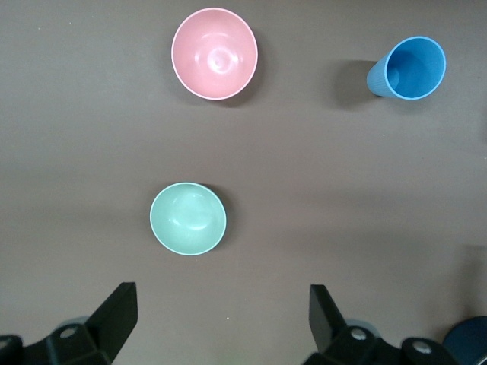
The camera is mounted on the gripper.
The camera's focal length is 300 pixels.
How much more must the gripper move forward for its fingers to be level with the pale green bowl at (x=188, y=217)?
~39.6 centimetres
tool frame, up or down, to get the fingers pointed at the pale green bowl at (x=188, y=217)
down
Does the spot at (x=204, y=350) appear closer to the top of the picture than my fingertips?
no
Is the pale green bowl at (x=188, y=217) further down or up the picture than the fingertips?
up
